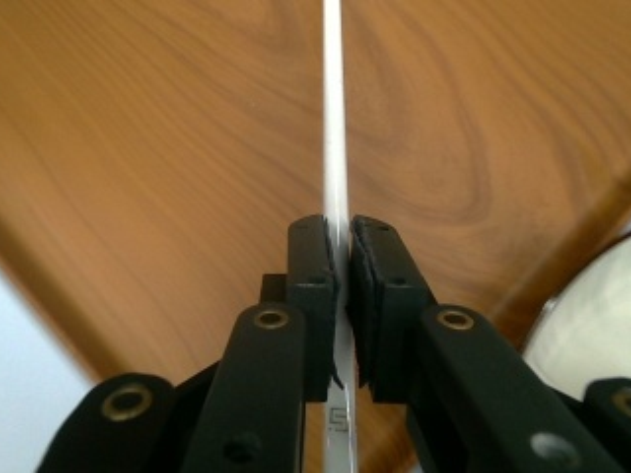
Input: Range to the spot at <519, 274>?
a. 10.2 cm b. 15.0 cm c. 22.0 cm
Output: b
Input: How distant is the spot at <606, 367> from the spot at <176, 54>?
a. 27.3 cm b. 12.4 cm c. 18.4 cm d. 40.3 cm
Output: c
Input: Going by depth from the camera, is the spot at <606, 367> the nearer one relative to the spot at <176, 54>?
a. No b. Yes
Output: b
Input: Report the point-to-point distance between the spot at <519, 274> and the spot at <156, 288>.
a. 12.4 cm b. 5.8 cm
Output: a
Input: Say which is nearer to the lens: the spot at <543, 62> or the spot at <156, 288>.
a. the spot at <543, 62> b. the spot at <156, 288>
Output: b
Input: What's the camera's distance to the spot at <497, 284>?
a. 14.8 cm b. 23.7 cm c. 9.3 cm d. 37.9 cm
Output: a
